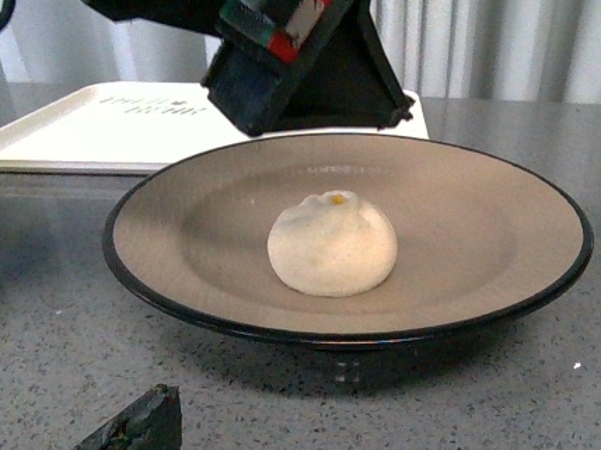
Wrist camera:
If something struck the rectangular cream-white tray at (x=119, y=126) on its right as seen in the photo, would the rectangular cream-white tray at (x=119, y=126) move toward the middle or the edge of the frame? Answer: the edge
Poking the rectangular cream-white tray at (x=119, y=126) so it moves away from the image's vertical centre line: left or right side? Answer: right
